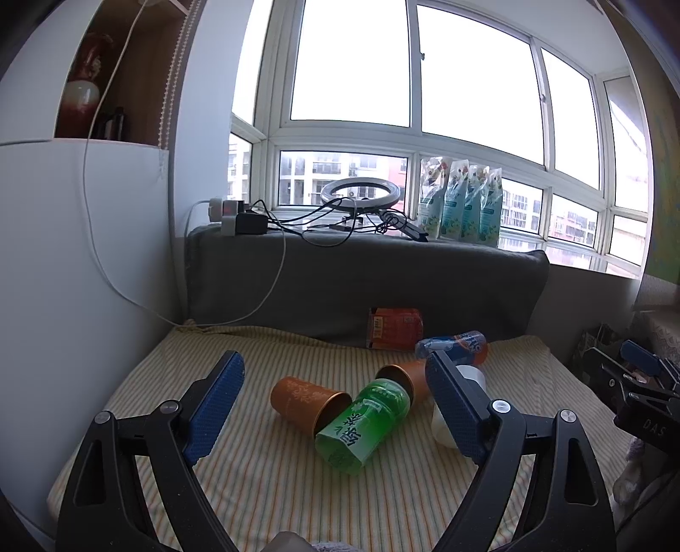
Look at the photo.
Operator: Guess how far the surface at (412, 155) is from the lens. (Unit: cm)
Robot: around 114.2 cm
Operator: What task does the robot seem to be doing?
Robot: It seems to be picking up or sorting the cups and bottles lying in front of it.
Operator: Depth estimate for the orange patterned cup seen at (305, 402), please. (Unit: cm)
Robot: around 27.2 cm
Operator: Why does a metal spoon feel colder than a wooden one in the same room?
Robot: Metal conducts heat away from your hand faster than wood does, so it feels colder even at the same temperature.
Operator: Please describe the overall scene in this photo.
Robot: A black two-fingered gripper reaches over a striped cloth where several containers are lying, including a green bottle and brownish-orange cups. Behind them is a dark grey padded surface, with a ledge above it holding tangled cables, a ring-shaped object and a row of teal and white packets. Bright windows look out on pale buildings, and there is a shelf with a vase at the upper left.
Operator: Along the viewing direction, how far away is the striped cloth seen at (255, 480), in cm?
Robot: around 21.1 cm
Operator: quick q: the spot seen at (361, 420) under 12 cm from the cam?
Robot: no
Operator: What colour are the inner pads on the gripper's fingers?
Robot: The pads on the gripper's fingers are dark blue.
